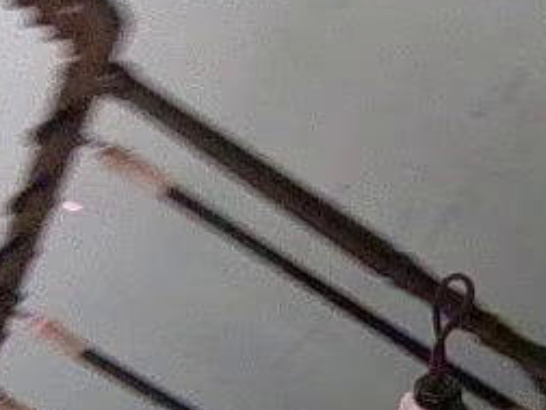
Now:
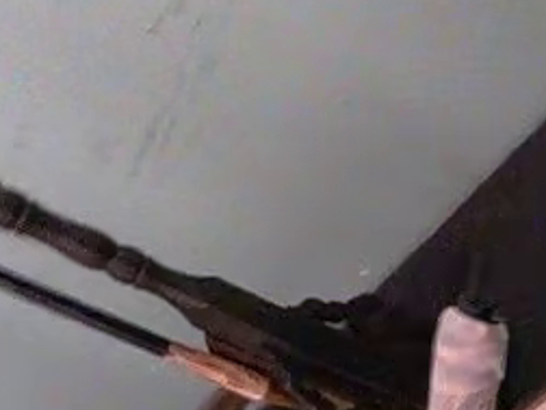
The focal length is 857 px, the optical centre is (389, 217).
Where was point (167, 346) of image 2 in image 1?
[511, 405]
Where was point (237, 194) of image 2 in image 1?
[522, 268]
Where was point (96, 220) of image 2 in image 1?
hidden
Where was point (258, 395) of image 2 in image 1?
out of view
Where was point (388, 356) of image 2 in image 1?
out of view
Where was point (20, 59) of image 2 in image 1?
[356, 130]
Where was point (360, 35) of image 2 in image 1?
out of view
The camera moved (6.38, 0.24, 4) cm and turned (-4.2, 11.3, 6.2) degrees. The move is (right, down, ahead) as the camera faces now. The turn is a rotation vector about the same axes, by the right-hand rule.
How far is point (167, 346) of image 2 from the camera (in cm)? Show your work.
Same point in image 1: (511, 405)
Lens distortion: small
Without the rotation = (511, 405) rotated by (4.2, -11.3, -6.2) degrees = (357, 334)
Shift in x = 357 - 167 = 190 px
Pixels from centre = 357 - 389 = -32 px
Depth = (focal length * move right - pixels from centre * move ahead) / shift = (857 * 6.38 - (-32) * 4) / 190 = (5467.66 - (-128)) / 190 = 5595.66 / 190 = 29.5 cm
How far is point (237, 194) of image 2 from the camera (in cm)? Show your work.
Same point in image 1: (522, 268)
Lens distortion: small
Without the rotation = (522, 268) rotated by (4.2, -11.3, -6.2) degrees = (353, 199)
Shift in x = 353 - 237 = 116 px
Pixels from centre = 353 - 389 = -36 px
Depth = (focal length * move right - pixels from centre * move ahead) / shift = (857 * 6.38 - (-36) * 4) / 116 = (5467.66 - (-144)) / 116 = 5611.66 / 116 = 48.4 cm
